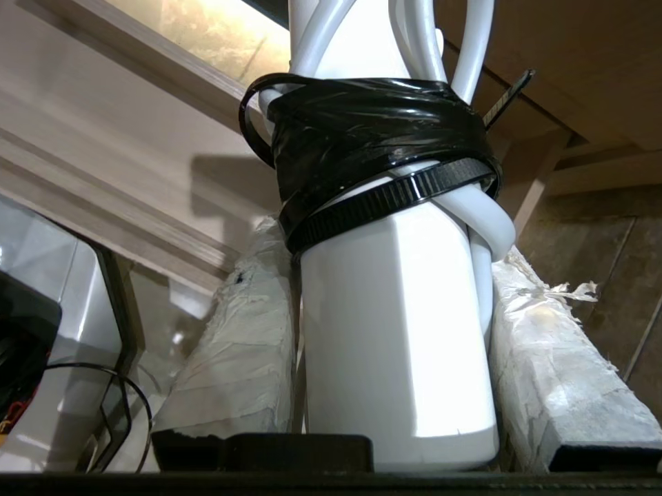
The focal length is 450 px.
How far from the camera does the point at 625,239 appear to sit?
0.55 metres

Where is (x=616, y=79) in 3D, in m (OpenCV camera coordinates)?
(0.270, -0.160, 0.407)

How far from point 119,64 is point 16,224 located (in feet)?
0.83

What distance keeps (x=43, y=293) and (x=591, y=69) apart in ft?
2.30

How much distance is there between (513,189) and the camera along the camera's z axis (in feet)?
2.06

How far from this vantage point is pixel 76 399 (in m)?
0.62

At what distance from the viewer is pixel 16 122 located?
58.0 cm

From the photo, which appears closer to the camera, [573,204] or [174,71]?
[174,71]

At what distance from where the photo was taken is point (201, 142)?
0.62 m

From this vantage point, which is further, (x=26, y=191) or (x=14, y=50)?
(x=14, y=50)

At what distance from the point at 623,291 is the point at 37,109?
773 mm

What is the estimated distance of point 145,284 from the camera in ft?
2.79

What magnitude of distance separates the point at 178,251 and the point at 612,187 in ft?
1.88

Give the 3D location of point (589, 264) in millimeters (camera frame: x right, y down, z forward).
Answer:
(354, 22, 592)

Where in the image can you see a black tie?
(378, 137)

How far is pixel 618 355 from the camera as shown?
485 millimetres

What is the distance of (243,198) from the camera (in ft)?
2.08

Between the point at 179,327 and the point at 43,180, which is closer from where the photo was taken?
the point at 43,180
